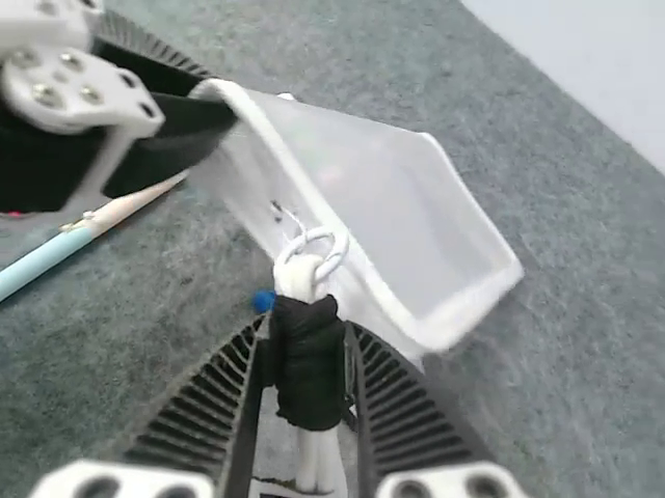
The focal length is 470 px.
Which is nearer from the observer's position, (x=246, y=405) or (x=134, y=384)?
(x=246, y=405)

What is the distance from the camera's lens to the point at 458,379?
0.282 meters

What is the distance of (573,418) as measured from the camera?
28.6 centimetres

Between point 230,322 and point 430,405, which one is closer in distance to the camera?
point 430,405

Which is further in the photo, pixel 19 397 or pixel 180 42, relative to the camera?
pixel 180 42

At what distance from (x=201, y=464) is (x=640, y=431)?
1.010 feet

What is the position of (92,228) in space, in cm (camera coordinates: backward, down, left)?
(-27.4, -1.2, 14.5)

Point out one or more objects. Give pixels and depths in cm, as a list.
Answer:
- light-blue pencil [62,249]: 26.4 cm

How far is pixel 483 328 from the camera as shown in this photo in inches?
11.93

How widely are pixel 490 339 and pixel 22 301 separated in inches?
10.71

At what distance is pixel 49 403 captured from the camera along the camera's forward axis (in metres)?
0.231

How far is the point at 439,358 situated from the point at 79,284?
212mm

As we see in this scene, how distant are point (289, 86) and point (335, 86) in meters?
0.039

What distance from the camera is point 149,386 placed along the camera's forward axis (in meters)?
0.245

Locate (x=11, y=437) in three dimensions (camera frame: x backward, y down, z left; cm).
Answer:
(-22.0, 8.9, 15.6)

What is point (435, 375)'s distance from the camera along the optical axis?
0.281m

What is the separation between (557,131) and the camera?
1.387ft

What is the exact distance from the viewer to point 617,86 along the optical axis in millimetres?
411
